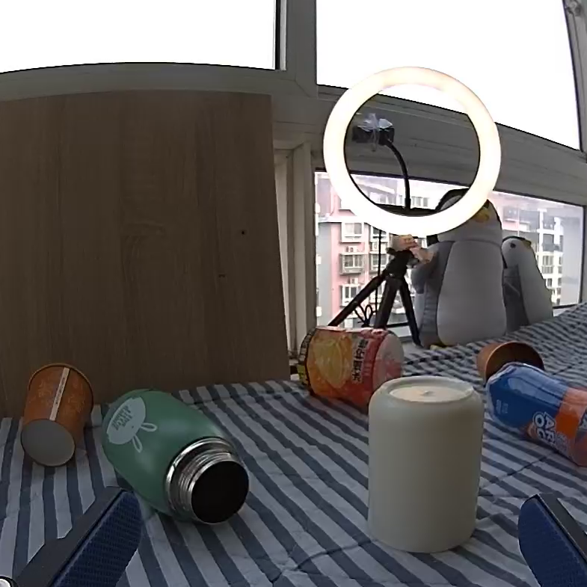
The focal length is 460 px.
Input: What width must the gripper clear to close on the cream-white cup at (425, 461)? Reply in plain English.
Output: I'd say 0.068 meters.
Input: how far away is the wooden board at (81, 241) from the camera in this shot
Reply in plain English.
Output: About 0.491 meters from the camera.
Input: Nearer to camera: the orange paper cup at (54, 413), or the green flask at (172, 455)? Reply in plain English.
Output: The green flask is closer to the camera.
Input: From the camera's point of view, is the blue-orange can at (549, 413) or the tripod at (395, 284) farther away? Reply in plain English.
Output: The farther one is the tripod.
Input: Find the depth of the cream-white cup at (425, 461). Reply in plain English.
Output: Close to 0.255 meters.
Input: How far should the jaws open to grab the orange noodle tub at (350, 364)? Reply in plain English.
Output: Maybe 0.113 meters.
